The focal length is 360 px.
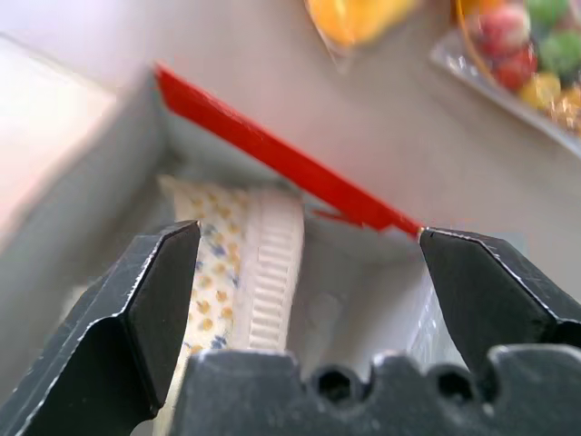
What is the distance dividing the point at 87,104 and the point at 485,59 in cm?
23.3

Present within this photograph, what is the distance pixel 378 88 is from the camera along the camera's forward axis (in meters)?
0.231

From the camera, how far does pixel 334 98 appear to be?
0.726ft

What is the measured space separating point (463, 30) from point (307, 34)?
9.7 cm

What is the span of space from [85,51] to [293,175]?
136 mm

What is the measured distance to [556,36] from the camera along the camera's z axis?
0.735 feet

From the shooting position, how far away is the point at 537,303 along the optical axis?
0.060 m

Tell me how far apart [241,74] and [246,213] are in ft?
0.305

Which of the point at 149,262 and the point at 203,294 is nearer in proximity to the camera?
the point at 149,262

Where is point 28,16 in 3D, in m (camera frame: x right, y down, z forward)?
(-0.139, -0.108, 0.193)

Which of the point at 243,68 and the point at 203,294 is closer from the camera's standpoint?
the point at 203,294

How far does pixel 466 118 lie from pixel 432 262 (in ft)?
0.625

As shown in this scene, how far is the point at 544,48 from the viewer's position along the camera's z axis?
8.76 inches

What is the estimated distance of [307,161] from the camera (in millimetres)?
150

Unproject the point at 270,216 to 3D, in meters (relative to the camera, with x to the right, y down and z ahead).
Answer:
(-0.007, -0.001, 0.162)

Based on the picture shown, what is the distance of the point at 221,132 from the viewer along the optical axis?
0.505 feet

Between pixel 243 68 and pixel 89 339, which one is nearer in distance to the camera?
pixel 89 339

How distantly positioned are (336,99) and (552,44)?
139mm

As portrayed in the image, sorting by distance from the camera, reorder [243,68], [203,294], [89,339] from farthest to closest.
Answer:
[243,68] → [203,294] → [89,339]

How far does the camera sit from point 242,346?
0.142 meters

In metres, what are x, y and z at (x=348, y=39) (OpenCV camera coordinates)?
(0.039, -0.114, 0.230)

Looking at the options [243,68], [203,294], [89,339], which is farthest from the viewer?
[243,68]

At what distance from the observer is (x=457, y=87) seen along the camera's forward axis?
9.80 inches
